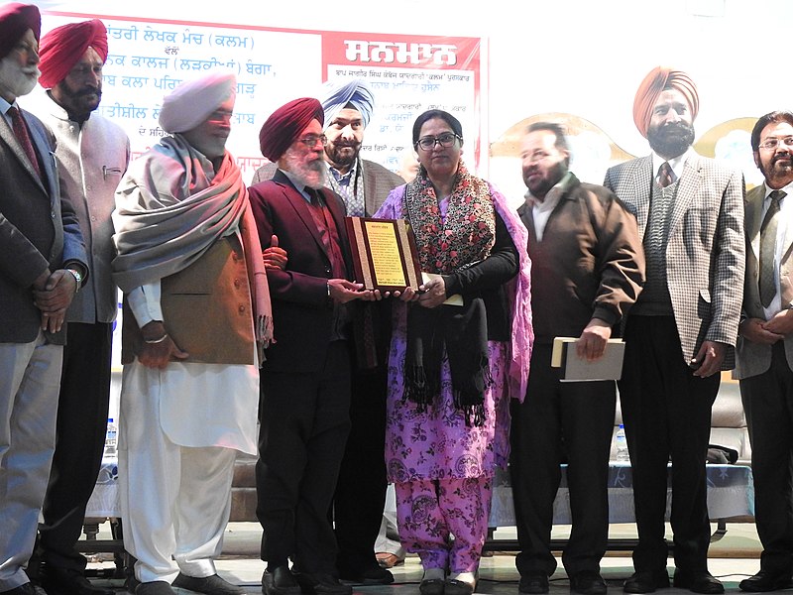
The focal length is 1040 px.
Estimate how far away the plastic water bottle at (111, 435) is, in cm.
499.6
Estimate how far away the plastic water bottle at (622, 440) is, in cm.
527.3
